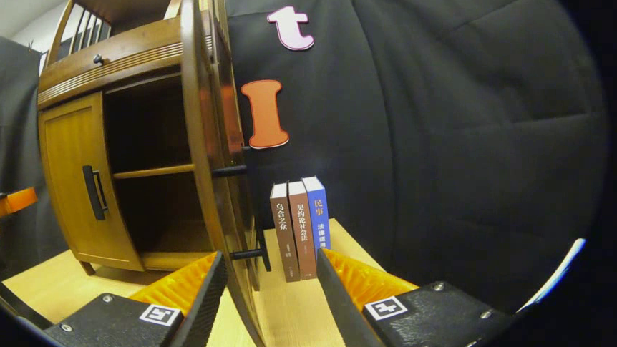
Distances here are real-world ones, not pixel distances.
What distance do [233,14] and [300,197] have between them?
100.7cm

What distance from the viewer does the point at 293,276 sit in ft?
1.850

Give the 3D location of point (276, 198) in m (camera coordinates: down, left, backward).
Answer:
(0.064, 0.069, -0.502)

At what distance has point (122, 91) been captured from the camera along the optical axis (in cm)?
36.9

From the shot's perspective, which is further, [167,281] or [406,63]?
[406,63]

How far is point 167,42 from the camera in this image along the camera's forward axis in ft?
1.147

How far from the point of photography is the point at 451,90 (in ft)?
2.237

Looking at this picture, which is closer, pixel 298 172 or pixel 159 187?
pixel 159 187

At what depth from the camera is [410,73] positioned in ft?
2.677

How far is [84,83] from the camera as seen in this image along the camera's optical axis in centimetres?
31.1

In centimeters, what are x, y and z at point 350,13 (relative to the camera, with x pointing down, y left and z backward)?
(-89.5, -27.0, -88.4)

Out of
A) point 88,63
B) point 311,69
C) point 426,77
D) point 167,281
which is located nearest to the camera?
point 167,281

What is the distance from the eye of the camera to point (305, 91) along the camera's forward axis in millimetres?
932

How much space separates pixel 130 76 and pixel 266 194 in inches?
29.67

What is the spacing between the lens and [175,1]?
442mm

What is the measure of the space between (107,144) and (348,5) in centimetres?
126.2

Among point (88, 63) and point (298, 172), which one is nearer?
point (88, 63)

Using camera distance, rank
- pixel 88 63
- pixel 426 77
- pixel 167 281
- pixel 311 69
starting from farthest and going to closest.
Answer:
pixel 311 69 > pixel 426 77 > pixel 88 63 > pixel 167 281

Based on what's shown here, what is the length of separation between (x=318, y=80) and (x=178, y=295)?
1005mm

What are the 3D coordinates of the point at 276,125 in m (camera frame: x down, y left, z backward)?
(-0.227, 0.130, -0.931)

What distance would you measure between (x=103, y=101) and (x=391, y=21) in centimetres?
114.8

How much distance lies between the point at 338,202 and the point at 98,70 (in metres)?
1.040

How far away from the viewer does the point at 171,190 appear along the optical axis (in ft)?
2.568
